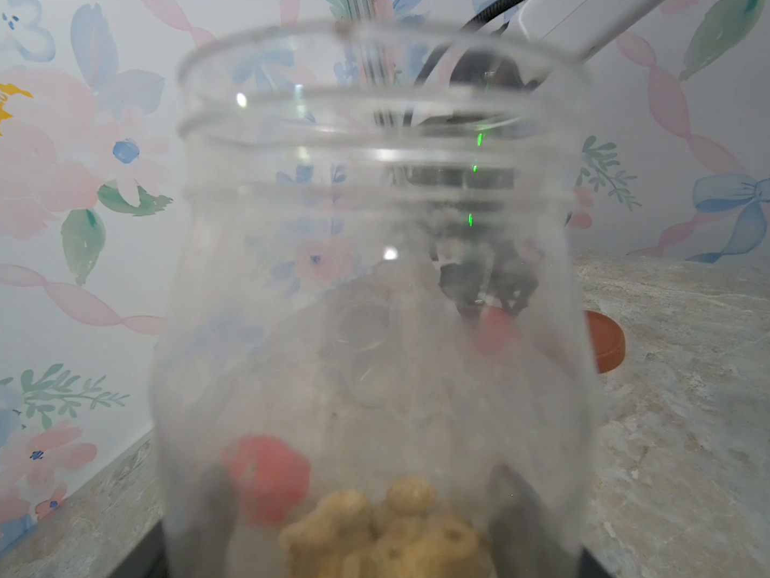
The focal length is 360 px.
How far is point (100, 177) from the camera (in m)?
0.463
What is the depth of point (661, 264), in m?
0.496
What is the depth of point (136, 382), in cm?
52.4
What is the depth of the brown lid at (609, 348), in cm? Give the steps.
Physical span ≈ 6.1 cm
Edge pixels: (602, 314), (614, 367)
Span in the image = √((614 − 602)² + (367 − 314)²) = 54 px
Distance from the camera = focal length × physical span / span in the image = 360 × 6.1 / 54 = 40.7 cm
